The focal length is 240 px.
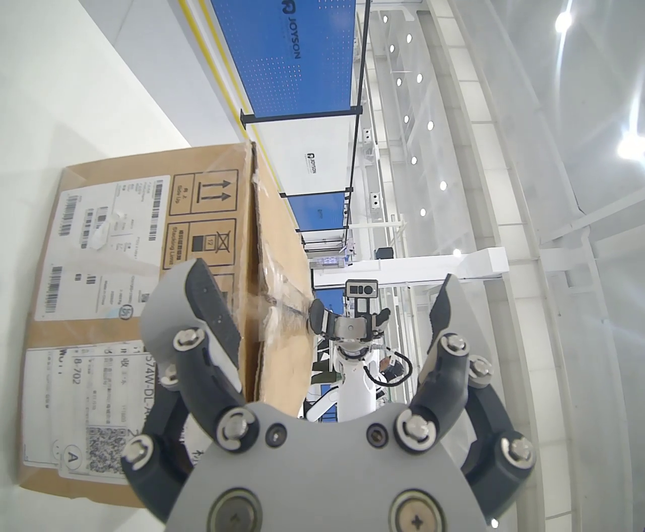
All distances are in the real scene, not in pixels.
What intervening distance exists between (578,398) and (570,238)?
2.612 metres

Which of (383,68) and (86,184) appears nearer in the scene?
(86,184)

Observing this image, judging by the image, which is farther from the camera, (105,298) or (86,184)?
(86,184)

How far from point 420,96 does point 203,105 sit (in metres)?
6.637

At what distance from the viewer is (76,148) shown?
19.6 cm

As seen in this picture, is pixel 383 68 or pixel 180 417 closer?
pixel 180 417

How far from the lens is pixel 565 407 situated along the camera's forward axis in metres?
3.758

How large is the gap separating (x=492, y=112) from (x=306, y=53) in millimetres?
5267

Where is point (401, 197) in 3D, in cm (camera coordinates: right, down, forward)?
(200.7, -187.8, 653.2)

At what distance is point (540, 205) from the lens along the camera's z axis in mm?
4317

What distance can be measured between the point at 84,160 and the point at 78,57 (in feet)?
0.313

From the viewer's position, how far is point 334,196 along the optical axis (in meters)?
3.727

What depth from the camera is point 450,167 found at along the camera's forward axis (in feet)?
18.614

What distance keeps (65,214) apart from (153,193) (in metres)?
0.075

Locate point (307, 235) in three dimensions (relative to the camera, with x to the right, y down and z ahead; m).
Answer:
(-0.426, -0.653, 5.024)

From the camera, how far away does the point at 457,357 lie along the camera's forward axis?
0.079 meters

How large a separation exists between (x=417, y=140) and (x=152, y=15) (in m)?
6.627

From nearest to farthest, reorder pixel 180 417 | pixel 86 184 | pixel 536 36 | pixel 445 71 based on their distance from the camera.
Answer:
1. pixel 180 417
2. pixel 86 184
3. pixel 536 36
4. pixel 445 71

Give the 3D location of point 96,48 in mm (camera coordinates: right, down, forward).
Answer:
(-228, -214, 208)

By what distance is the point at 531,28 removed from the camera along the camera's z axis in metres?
3.708

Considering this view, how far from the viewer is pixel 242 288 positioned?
153 mm

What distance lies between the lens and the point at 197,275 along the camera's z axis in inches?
3.51

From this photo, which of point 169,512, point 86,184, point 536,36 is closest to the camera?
point 169,512
